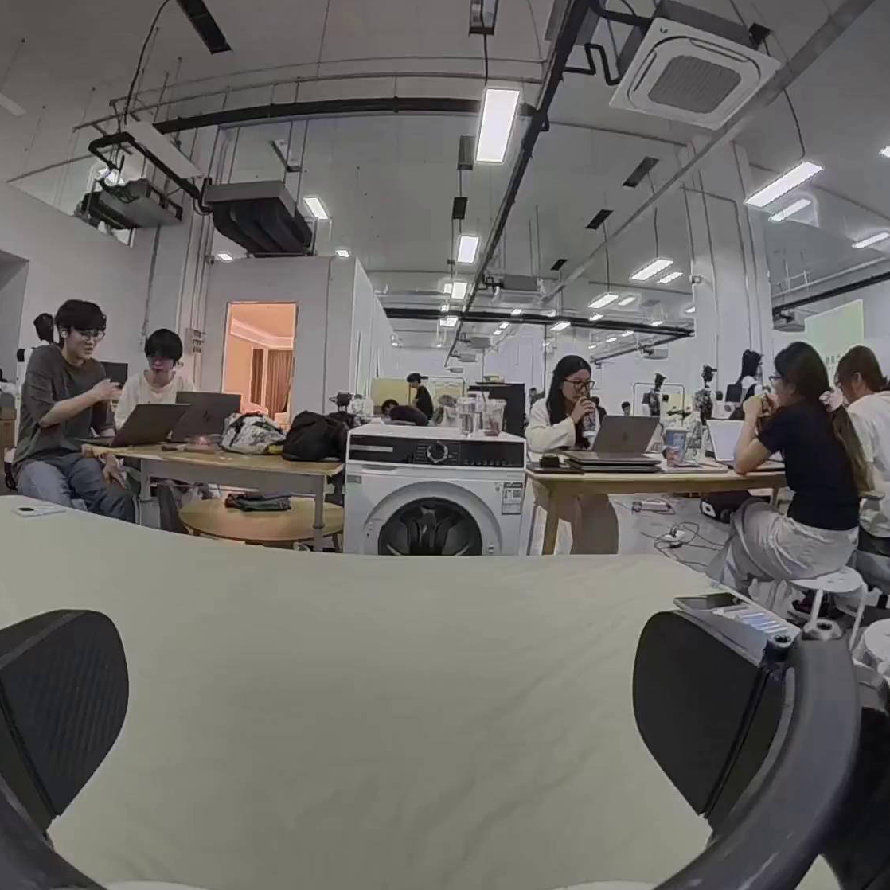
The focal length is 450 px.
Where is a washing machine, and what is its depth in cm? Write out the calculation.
Pixel: (424, 489)
Edges: (345, 488), (524, 491)
Apparent size = sqrt((524 - 345)**2 + (491 - 488)**2) = 179 px
True size ~ 58.8 cm
Depth = focal length * true size / apparent size = 450 * 58.8 / 179 = 147.8 cm
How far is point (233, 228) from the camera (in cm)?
565.5
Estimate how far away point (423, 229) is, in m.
8.591
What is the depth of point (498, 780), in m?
0.330
